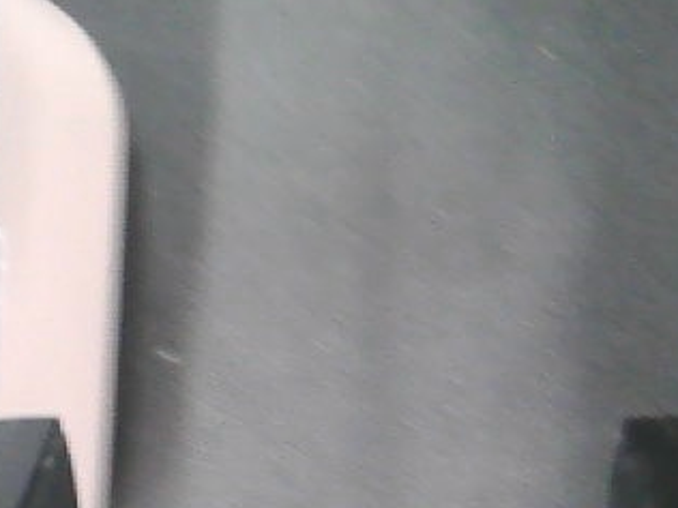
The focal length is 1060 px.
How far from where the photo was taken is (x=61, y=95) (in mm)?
279

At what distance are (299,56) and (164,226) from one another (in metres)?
0.069

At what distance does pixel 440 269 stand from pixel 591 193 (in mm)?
50

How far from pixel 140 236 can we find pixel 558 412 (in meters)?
0.140

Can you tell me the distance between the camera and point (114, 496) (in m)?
0.342

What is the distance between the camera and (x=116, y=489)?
13.46 inches

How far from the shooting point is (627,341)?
0.310 m

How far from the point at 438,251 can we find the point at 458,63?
0.058m

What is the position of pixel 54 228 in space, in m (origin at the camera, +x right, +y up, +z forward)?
(-0.073, 0.007, 0.274)

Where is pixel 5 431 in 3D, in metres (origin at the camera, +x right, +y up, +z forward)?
(-0.035, -0.019, 0.112)

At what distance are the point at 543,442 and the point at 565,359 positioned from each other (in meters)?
0.025

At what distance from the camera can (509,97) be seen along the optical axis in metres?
0.320

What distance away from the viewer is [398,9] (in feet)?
1.067

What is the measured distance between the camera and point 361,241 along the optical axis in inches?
12.91

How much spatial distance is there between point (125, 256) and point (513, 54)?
0.137 meters

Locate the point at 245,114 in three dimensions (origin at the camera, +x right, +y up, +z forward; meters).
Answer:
(-0.029, 0.044, 0.333)

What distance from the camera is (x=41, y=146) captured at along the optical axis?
0.264 m

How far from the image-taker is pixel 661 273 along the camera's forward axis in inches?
12.10
